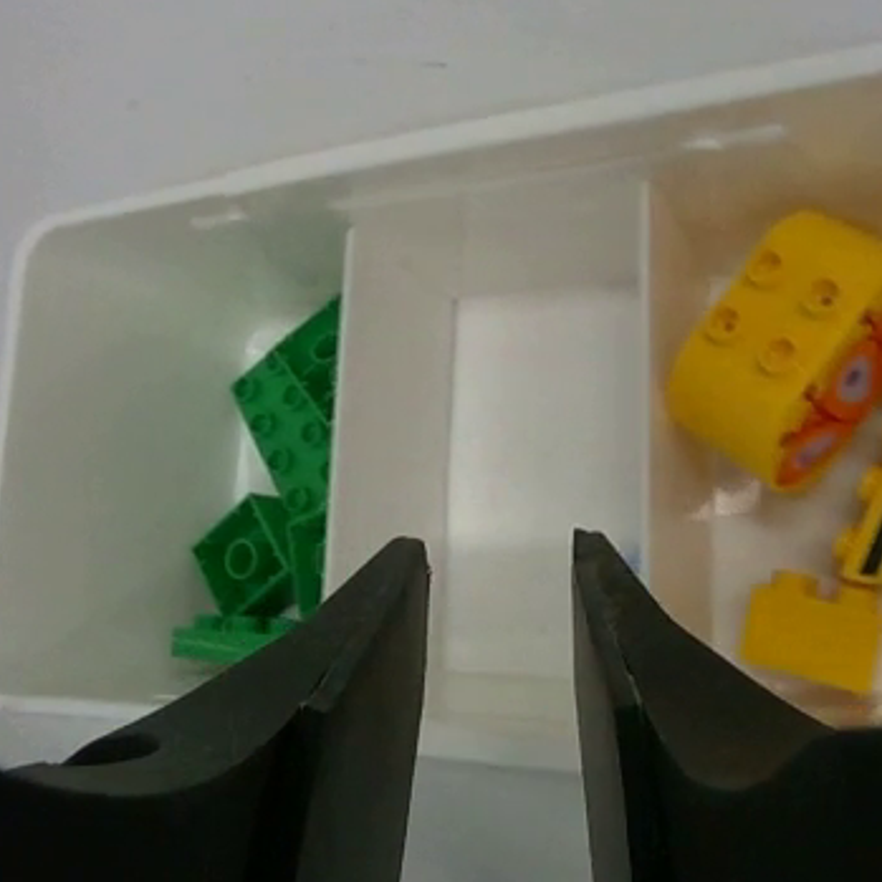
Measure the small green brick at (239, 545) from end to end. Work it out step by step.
Actual span ≈ 3.5 cm
Opposite edges: (238, 504), (243, 613)
Span in the image = √((243 − 238)² + (613 − 504)²) = 109 px
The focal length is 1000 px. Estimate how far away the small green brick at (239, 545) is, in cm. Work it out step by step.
Depth = focal length × actual span ÷ span in the image = 1000 × 3.5 ÷ 109 = 32.1 cm
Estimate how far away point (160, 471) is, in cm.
32.9
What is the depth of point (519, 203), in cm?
25.9
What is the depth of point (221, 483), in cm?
35.3
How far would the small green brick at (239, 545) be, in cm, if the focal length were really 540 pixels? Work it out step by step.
Depth = focal length × actual span ÷ span in the image = 540 × 3.5 ÷ 109 = 17.3 cm
